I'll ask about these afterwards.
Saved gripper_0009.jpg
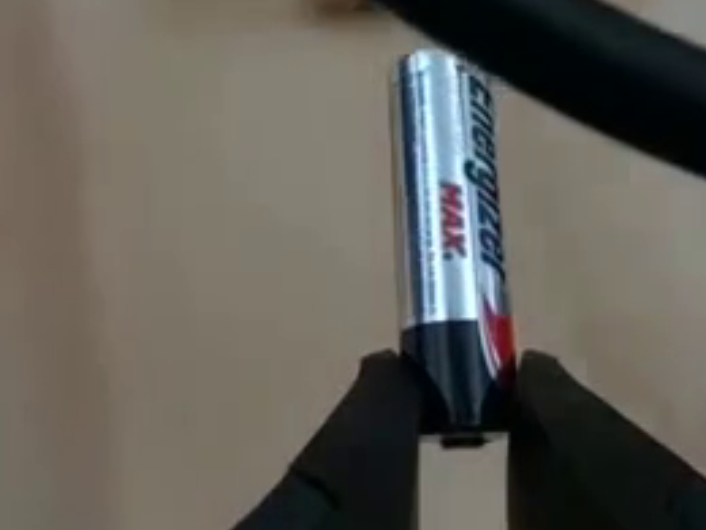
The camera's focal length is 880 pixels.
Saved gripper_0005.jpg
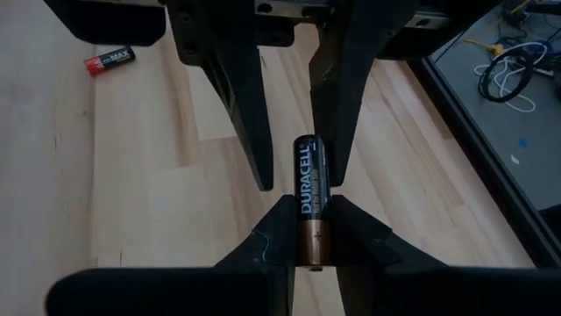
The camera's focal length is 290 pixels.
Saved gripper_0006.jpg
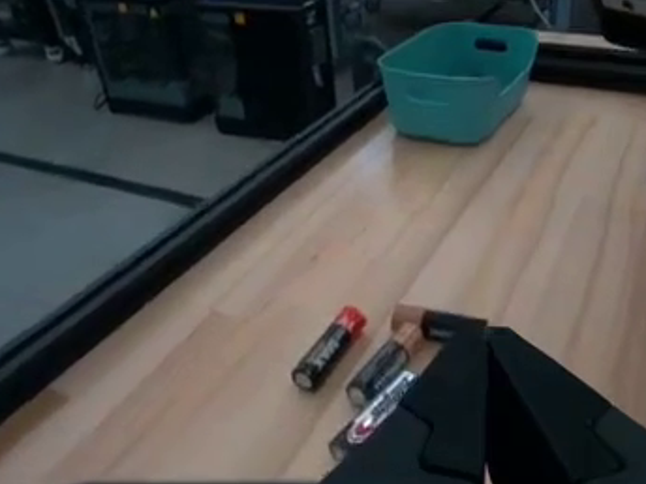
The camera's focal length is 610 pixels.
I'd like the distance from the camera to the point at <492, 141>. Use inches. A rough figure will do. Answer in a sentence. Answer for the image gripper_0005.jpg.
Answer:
Measured from the camera, the point at <492, 141> is 61 in away.
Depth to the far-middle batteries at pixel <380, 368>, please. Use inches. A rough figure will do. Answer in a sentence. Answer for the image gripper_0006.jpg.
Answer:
The photo places the far-middle batteries at pixel <380, 368> at a depth of 11 in.
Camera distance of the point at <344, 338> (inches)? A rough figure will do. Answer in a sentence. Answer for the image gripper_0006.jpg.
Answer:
The point at <344, 338> has a depth from the camera of 12 in.
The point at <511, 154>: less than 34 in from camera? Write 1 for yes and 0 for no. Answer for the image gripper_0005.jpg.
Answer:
0
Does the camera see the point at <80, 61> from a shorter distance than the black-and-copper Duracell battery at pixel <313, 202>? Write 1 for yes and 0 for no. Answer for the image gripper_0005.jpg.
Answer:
0
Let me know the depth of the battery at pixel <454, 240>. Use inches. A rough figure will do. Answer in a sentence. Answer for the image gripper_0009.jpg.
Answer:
The battery at pixel <454, 240> is at a depth of 4 in.
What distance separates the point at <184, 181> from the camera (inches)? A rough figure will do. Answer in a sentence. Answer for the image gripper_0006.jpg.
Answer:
Measured from the camera, the point at <184, 181> is 92 in away.
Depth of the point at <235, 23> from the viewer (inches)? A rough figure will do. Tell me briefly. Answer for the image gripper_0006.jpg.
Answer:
The depth of the point at <235, 23> is 96 in.
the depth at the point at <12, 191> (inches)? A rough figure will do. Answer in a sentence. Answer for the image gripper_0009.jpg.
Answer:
Seen from the camera, the point at <12, 191> lies at a depth of 8 in.
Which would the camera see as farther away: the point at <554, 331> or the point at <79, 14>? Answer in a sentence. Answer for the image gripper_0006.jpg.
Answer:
Between the point at <554, 331> and the point at <79, 14>, the one lying at greater depth is the point at <79, 14>.
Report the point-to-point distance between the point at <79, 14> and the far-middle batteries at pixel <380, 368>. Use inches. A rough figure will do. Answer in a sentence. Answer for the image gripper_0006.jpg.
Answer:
A string stretched from the point at <79, 14> to the far-middle batteries at pixel <380, 368> would measure 121 in.
